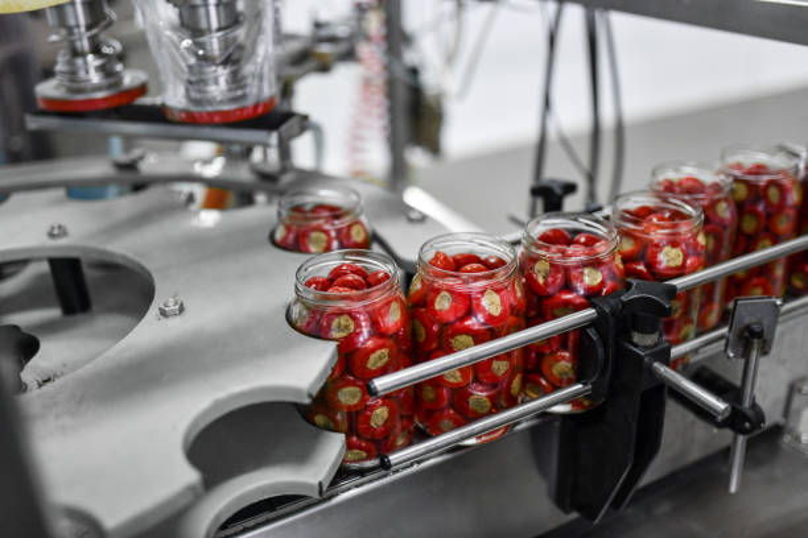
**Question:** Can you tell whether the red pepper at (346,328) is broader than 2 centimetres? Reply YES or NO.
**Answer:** YES

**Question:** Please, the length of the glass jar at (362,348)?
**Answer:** about 12.9 centimetres

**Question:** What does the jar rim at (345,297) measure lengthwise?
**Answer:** about 6.4 centimetres

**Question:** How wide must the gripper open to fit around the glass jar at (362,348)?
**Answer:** about 6.7 centimetres

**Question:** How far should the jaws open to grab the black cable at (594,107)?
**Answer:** about 0.8 centimetres

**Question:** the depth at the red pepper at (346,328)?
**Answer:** about 68.5 centimetres

